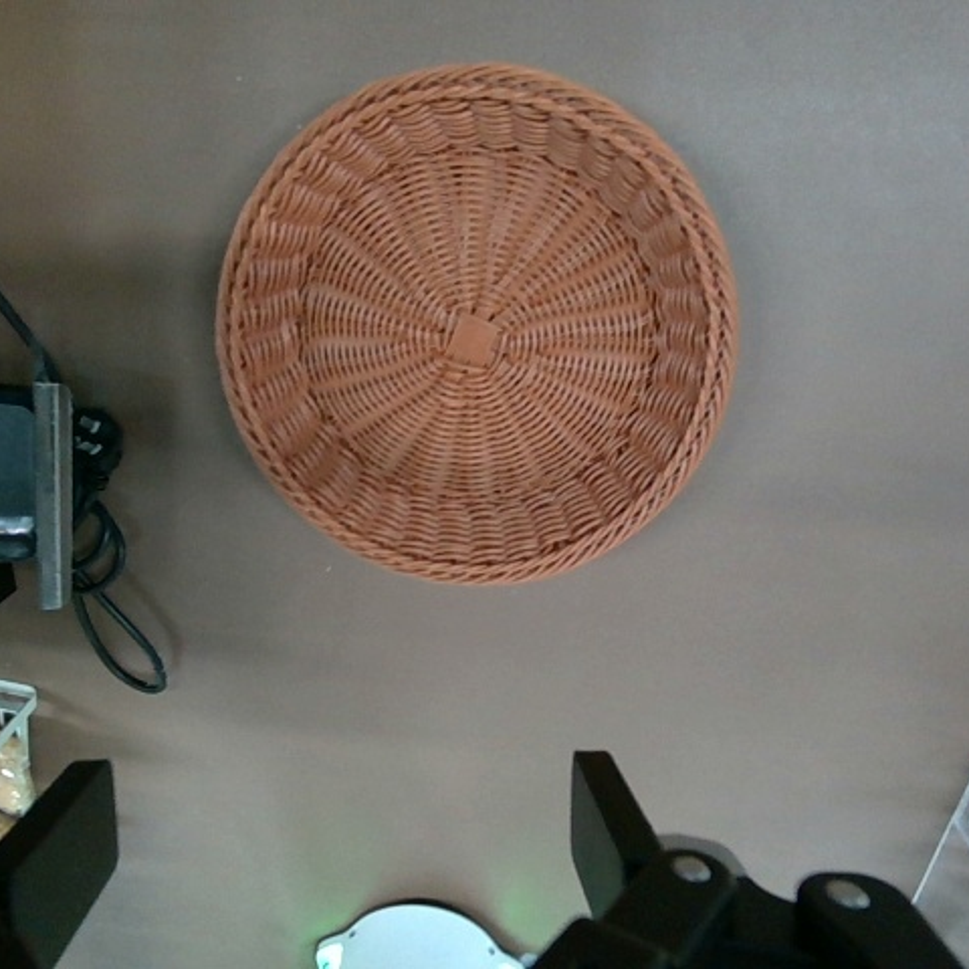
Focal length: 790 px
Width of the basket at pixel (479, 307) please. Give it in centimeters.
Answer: 28.9 cm
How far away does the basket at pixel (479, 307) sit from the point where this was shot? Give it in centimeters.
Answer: 46.7 cm
